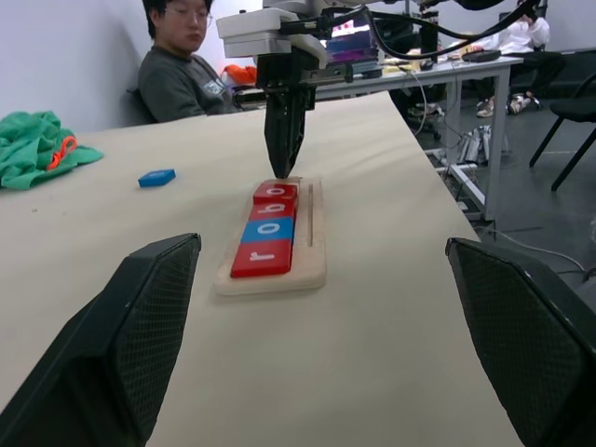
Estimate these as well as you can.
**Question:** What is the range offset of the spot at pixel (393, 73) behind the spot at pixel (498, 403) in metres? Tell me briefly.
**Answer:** by 1.117 m

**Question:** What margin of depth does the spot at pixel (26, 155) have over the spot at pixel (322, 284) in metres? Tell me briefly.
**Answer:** Looks like 0.287 m.

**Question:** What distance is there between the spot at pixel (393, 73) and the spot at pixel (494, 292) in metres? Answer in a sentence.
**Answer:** I'd say 1.266 m.

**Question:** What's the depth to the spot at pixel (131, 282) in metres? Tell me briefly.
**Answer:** 0.067 m.

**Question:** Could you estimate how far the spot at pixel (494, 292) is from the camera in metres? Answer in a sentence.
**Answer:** I'd estimate 0.078 m.

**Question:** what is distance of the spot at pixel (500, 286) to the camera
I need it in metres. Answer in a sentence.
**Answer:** I'd say 0.076 m.

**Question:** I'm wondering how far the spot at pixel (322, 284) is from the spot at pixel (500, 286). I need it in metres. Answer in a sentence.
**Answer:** My estimate is 0.113 m.

